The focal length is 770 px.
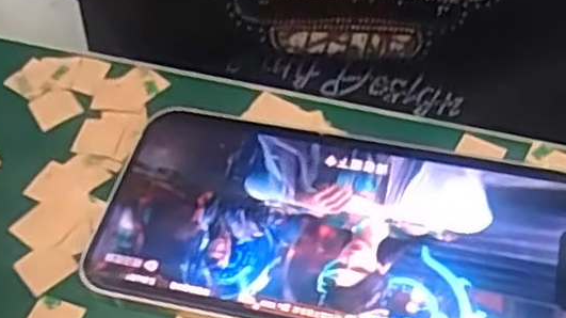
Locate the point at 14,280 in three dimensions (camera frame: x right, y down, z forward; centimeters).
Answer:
(-8.1, 3.7, 23.9)

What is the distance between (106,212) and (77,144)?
32 millimetres

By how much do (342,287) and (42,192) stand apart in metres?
0.106

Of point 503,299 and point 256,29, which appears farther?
point 256,29

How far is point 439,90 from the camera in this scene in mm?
278

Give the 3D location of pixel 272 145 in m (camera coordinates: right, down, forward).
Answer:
(-0.003, -0.004, 0.250)

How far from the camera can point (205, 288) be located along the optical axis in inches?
8.75

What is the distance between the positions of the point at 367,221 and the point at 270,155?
40 mm

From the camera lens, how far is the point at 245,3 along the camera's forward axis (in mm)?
269

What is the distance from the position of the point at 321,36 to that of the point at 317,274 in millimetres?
94

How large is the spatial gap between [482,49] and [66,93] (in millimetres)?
148

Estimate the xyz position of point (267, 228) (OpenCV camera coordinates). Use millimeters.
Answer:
(-5, 21, 232)

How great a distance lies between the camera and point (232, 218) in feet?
0.774

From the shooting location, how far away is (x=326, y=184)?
0.789 feet

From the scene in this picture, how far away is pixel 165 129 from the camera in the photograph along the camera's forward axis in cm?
25.9

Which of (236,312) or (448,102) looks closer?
(236,312)

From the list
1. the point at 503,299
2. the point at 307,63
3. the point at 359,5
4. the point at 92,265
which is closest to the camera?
the point at 503,299

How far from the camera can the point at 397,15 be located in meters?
0.264

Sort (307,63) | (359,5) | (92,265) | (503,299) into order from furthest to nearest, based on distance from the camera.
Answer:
(307,63)
(359,5)
(92,265)
(503,299)

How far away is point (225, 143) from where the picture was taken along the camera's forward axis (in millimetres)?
254

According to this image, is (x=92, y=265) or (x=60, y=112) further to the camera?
(x=60, y=112)

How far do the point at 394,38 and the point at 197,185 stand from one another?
0.284ft

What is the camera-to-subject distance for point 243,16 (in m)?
0.272
